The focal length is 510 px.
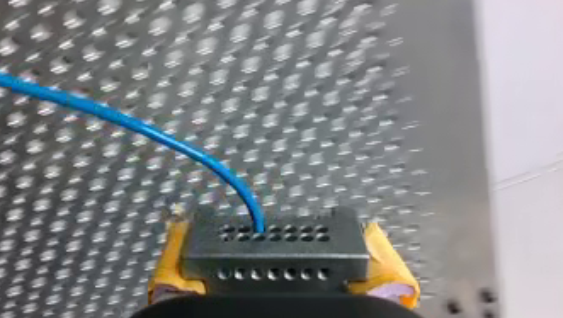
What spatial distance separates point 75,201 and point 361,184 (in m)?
0.196

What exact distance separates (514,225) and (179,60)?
294 mm

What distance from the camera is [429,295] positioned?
1.440ft

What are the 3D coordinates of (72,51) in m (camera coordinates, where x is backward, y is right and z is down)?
(-0.285, -0.117, -0.060)

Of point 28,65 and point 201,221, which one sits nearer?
point 201,221

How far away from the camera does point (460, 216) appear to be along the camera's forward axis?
39.3 centimetres

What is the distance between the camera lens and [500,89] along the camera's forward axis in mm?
342

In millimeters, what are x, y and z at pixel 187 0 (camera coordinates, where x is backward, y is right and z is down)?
(-279, -51, -86)

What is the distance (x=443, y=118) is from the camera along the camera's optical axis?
1.123 ft

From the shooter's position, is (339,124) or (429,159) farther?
(429,159)

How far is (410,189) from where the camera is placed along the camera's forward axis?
37.2cm

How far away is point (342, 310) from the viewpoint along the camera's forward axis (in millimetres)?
84

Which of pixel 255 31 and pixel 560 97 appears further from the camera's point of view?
pixel 560 97

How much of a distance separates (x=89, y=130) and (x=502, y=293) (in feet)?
1.212

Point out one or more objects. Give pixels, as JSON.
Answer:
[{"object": "thin blue cable", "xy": [114, 121]}]

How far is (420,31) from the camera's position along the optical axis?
1.005 feet

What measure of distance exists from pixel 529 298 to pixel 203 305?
1.528 feet

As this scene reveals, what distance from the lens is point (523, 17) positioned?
318 mm
